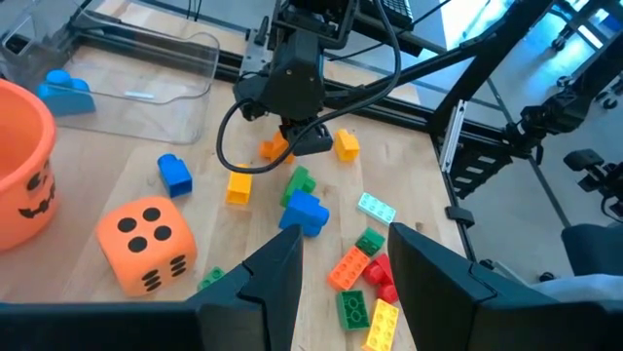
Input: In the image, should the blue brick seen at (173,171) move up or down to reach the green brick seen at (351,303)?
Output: down
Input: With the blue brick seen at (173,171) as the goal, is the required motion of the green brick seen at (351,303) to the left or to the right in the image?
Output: left
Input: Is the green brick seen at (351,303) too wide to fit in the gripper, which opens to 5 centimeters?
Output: no
